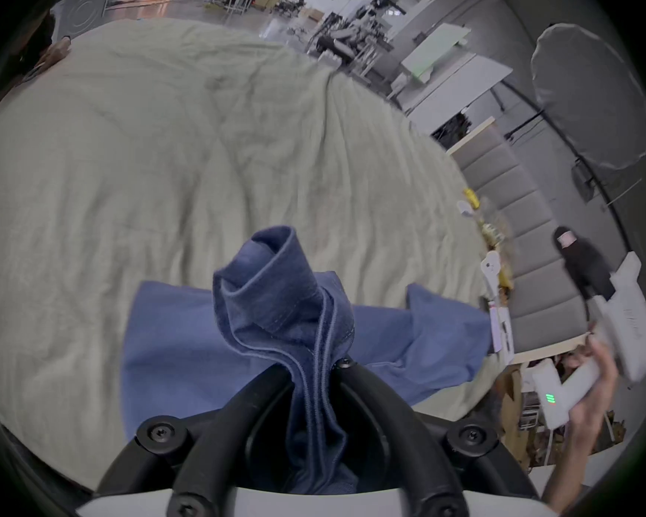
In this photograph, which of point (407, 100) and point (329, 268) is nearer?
point (329, 268)

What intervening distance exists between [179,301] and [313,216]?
0.169 metres

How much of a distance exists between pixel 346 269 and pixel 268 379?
0.583ft

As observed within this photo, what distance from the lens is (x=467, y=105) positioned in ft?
5.508

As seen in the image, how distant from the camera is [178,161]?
172 millimetres

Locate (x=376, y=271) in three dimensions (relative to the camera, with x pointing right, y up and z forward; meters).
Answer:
(0.069, -0.017, 0.269)

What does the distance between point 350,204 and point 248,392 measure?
0.878ft

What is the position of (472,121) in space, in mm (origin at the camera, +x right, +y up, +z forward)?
(2702, 2442, 2640)

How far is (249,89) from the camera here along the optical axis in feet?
0.930

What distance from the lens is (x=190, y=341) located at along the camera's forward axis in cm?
12.8

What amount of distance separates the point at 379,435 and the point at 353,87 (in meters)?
0.883

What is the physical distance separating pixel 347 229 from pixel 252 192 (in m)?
0.126

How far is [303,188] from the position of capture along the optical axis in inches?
10.02

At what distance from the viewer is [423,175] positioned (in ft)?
1.785

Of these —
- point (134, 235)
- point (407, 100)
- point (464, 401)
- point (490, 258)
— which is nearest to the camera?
point (134, 235)

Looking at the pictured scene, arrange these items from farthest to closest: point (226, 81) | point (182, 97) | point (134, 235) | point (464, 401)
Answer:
point (464, 401) → point (226, 81) → point (182, 97) → point (134, 235)

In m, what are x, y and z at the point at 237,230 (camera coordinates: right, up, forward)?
(-0.079, 0.025, 0.185)

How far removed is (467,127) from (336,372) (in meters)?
4.377

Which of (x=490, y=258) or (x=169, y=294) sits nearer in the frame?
(x=169, y=294)

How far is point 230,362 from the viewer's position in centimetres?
13.9

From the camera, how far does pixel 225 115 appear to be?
230 millimetres

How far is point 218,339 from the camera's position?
13.7 cm

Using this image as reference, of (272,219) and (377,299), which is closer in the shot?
(272,219)
